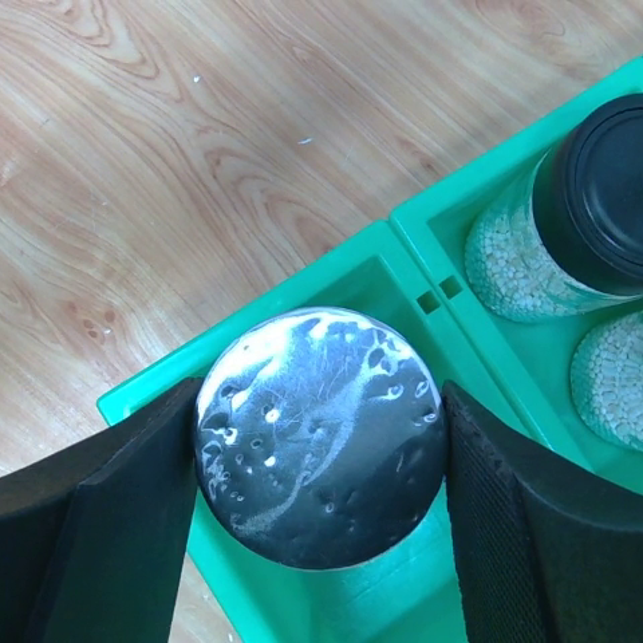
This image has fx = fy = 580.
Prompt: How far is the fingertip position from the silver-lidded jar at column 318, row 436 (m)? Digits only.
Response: 0.028

